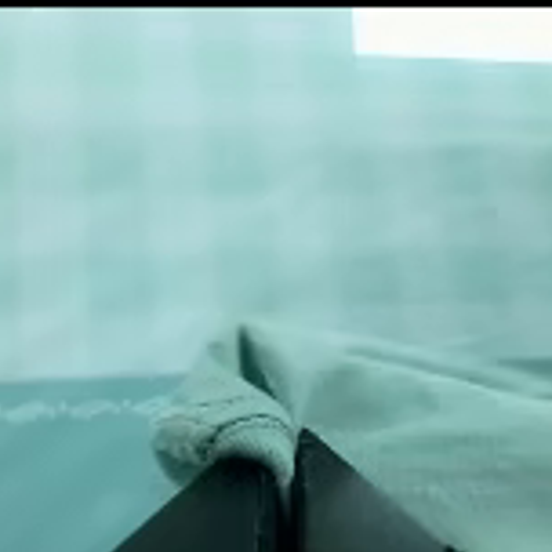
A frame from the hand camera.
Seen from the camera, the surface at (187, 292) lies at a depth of 0.52m.
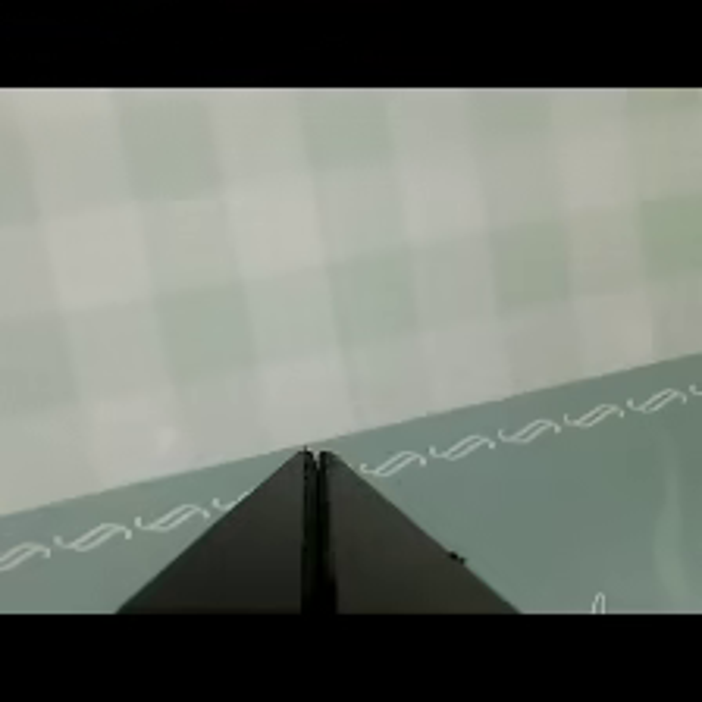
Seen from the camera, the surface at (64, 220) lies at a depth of 0.32m.
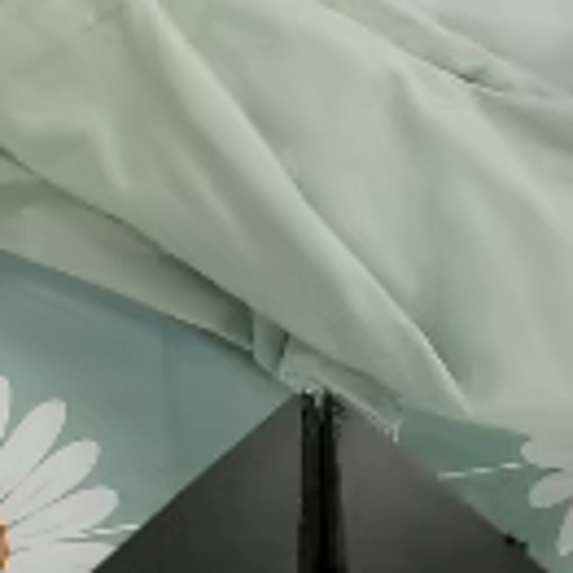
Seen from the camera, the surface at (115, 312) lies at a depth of 0.39m.
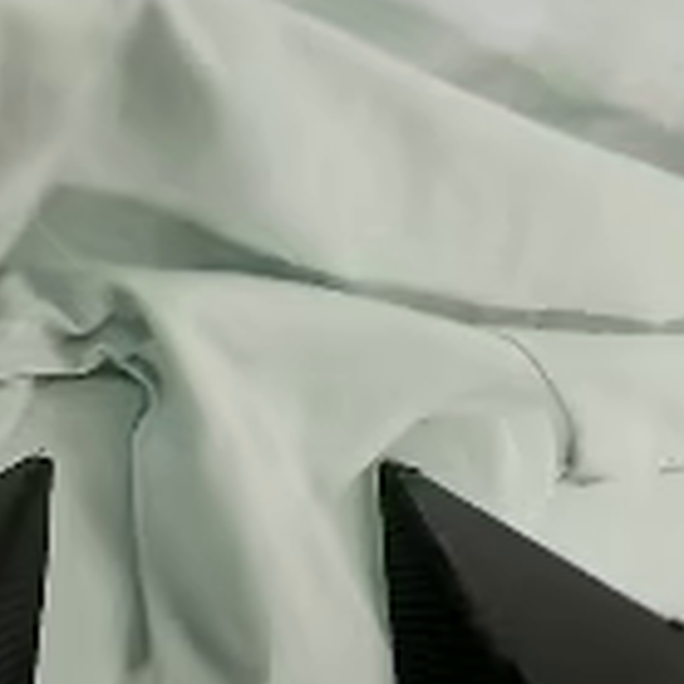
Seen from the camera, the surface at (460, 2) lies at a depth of 0.26m.
